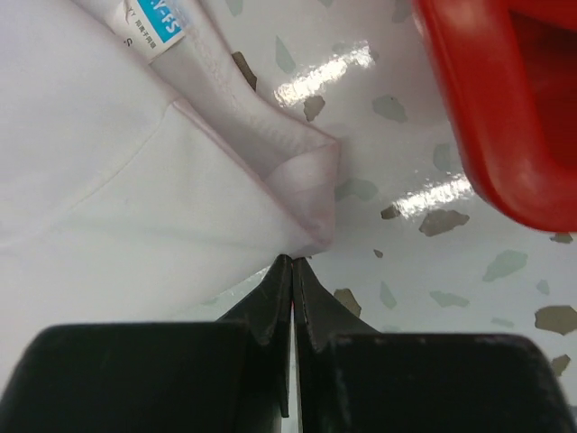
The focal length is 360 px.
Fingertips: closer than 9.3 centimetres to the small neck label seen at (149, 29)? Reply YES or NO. NO
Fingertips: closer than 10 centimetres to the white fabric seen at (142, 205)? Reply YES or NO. YES
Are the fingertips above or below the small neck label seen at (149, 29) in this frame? below
